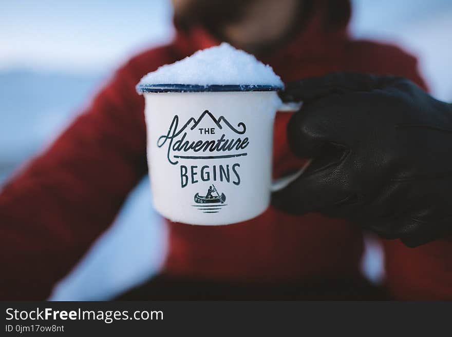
Operator: Say the depth of the mug handle at (296, 175). Use millimeters.
Robot: 218 millimetres
Operator: The surface at (191, 26) vs the blue mug rim at (205, 87): how much deeper into the scene is the first, in millimeters?
Robot: 144 millimetres
Operator: For the log: distance between the surface at (166, 114) and the mug handle at (296, 175), in millimeters?
Robot: 100 millimetres
Operator: Compute the depth difference, the surface at (45, 220) minus the surface at (231, 197). Use millimeters.
Robot: 89 millimetres
Operator: The white enamel mug at (211, 150) is how far from the blue mug rim at (205, 87), in millimeters?
Robot: 34 millimetres
Operator: How far is the white enamel mug at (211, 150) from where the picture was taken, in millimeters?
Robot: 172 millimetres
Operator: Does the gap between the lens and the surface at (166, 114) exceed 100 millimetres?
Robot: Yes
